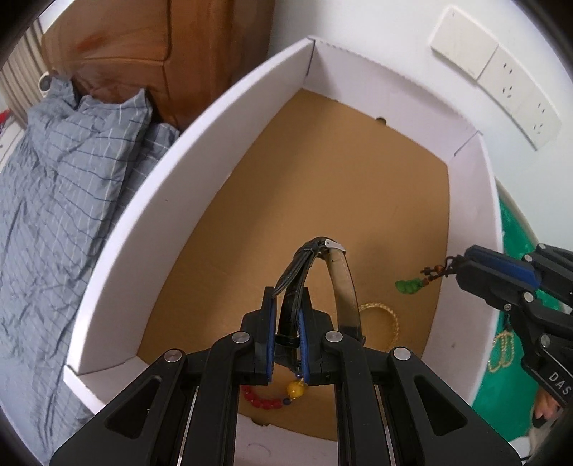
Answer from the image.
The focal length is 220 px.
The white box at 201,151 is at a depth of 16 cm.
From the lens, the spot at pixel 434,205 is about 27 cm away.
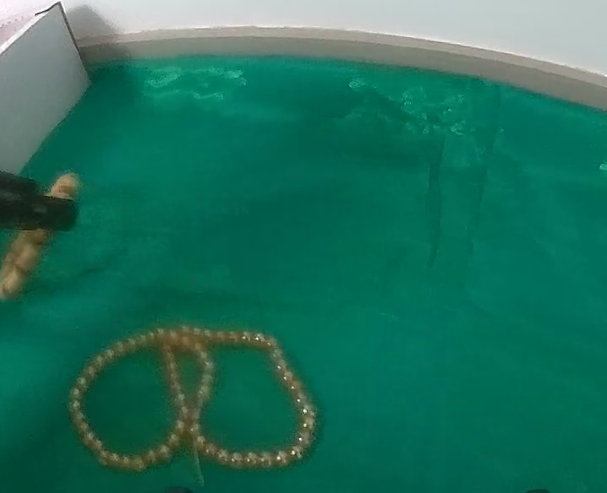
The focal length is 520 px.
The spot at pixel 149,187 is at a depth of 35 cm.
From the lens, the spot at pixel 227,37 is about 40 cm away.
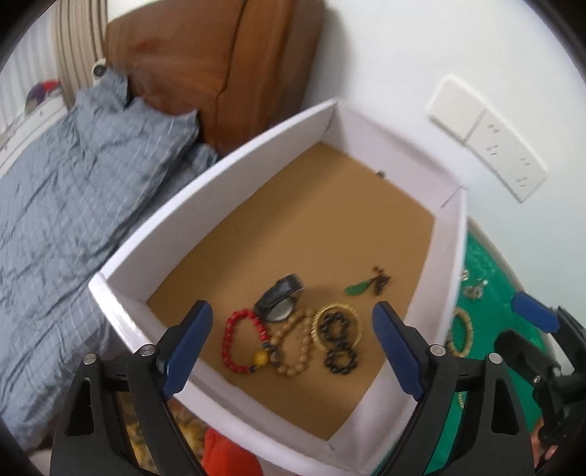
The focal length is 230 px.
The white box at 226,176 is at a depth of 25 cm.
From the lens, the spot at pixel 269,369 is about 23 cm away.
